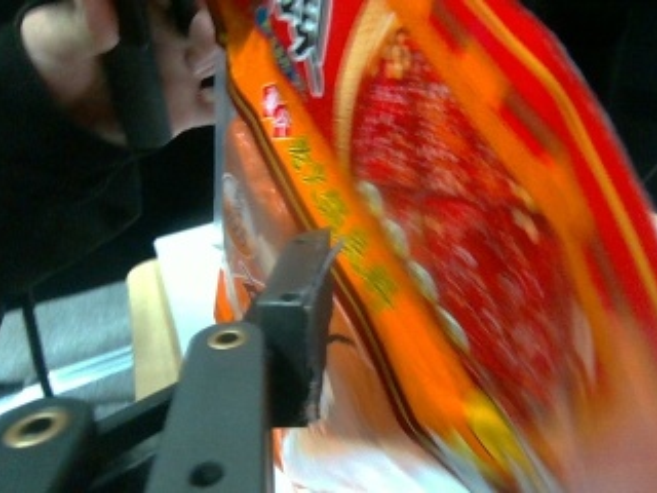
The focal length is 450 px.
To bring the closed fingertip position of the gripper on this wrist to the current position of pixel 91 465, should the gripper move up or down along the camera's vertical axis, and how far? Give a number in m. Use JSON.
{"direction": "down", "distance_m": 0.022}

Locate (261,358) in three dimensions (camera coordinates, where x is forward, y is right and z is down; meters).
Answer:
(0.067, -0.010, 0.017)

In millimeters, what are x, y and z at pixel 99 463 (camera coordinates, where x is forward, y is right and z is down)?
(62, -31, 29)

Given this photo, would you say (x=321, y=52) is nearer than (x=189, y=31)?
Yes

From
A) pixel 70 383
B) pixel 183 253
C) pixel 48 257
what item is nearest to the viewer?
pixel 48 257

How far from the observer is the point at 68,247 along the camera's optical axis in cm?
31.9

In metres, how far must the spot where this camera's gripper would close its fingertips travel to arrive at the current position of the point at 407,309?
0.018

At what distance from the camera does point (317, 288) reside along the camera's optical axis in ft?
0.280

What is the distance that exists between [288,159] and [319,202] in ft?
0.076

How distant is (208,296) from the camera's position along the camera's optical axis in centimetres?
46.9

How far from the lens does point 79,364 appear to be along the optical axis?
1.413 m

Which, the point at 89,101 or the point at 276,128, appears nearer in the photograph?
the point at 276,128

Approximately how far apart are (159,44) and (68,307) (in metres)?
1.738

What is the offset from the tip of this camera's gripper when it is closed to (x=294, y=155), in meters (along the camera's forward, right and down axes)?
(0.030, -0.027, -0.035)

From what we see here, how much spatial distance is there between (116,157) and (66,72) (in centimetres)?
5.3

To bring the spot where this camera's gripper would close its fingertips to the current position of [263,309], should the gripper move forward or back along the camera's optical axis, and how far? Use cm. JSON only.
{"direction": "back", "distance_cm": 3.4}

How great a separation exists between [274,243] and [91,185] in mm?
185

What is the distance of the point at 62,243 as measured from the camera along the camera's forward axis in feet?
1.032

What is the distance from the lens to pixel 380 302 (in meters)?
0.129

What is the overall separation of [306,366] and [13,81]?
230mm

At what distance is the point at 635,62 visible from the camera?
4.138 feet

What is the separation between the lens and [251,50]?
5.67 inches

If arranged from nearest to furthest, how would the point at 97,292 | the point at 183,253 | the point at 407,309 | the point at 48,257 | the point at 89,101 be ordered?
1. the point at 407,309
2. the point at 89,101
3. the point at 48,257
4. the point at 183,253
5. the point at 97,292

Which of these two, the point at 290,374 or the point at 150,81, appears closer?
the point at 290,374

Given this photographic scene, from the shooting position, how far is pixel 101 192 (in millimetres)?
296

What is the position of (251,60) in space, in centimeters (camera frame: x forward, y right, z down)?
(14.5, -2.4, -6.0)

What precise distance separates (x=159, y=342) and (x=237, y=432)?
409 mm
